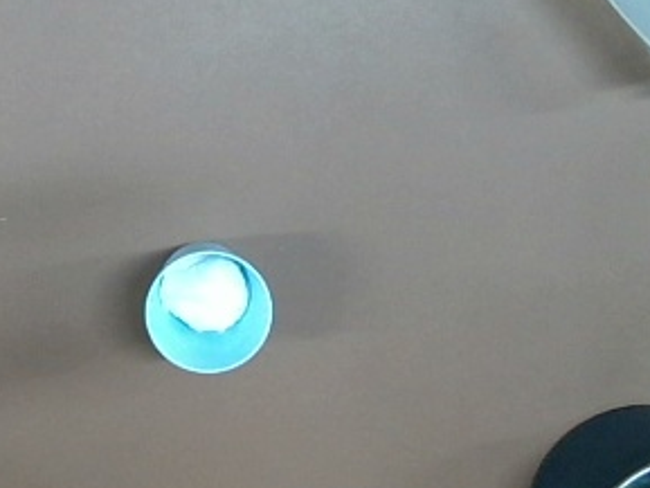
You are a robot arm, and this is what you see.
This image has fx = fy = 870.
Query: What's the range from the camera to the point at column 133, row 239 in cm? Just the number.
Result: 57.8
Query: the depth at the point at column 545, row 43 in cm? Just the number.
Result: 60.0
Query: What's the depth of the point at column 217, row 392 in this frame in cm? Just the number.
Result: 61.0
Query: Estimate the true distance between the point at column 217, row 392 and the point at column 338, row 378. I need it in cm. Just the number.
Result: 8.6
